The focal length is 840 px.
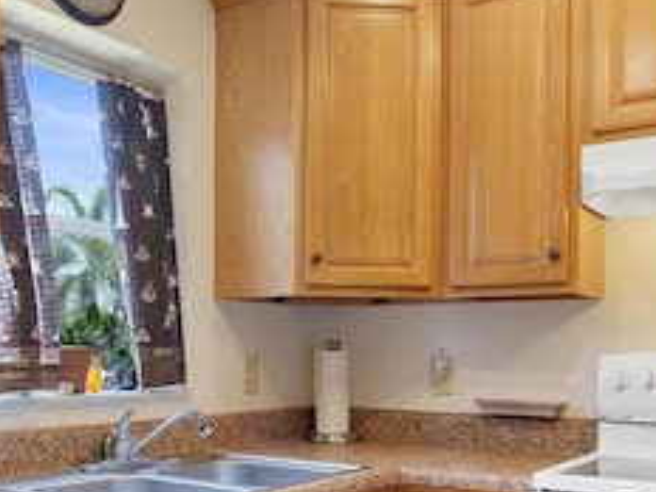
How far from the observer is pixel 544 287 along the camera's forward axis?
8.11ft

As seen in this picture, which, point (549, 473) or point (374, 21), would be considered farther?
point (374, 21)

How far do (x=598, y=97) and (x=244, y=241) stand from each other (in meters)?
1.04

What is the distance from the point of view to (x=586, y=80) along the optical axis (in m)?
2.47

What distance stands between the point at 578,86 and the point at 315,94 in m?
0.72

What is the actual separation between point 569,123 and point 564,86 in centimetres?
10

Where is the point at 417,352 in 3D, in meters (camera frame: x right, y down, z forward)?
(0.29, 0.37, 2.92)

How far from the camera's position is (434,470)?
2159 mm

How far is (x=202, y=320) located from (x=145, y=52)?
2.66 ft

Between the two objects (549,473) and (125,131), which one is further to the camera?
(125,131)

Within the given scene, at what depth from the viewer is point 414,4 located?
267 cm

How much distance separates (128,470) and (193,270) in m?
0.74

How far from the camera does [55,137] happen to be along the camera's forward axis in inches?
93.3

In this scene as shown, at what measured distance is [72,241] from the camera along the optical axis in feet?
7.75

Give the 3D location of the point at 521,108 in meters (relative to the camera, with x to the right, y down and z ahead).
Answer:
(0.52, -0.37, 2.55)

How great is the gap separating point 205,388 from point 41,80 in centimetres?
102

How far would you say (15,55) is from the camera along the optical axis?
215 centimetres

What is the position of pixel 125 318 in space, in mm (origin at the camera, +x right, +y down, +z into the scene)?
(-603, 214, 2420)

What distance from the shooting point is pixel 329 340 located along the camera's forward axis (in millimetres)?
3045

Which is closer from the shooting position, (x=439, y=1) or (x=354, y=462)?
(x=354, y=462)

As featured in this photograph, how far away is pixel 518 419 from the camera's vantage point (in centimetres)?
270
